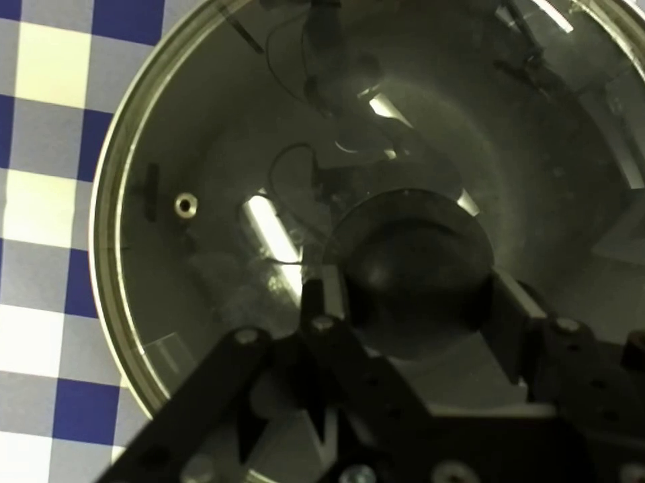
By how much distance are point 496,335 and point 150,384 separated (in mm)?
147

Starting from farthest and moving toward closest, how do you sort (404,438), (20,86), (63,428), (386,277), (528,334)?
1. (63,428)
2. (20,86)
3. (386,277)
4. (528,334)
5. (404,438)

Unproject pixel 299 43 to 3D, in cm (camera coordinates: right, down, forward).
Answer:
(-0.9, -8.0, 19.9)

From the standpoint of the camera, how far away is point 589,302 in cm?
21.0

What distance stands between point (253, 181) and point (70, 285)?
0.175 meters

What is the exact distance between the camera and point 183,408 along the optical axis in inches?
3.70

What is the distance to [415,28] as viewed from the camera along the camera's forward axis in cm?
19.7

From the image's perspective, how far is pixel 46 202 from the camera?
11.97 inches

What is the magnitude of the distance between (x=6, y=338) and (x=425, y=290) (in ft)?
0.956

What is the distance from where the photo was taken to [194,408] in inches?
3.70

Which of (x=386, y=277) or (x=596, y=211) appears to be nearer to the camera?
(x=386, y=277)

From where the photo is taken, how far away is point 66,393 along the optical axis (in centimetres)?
32.5

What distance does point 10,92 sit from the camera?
11.56 inches

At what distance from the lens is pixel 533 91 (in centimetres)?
20.3

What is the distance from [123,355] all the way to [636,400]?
19.0 cm

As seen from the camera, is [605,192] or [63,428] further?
[63,428]

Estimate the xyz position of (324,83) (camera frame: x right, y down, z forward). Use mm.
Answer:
(1, -65, 204)
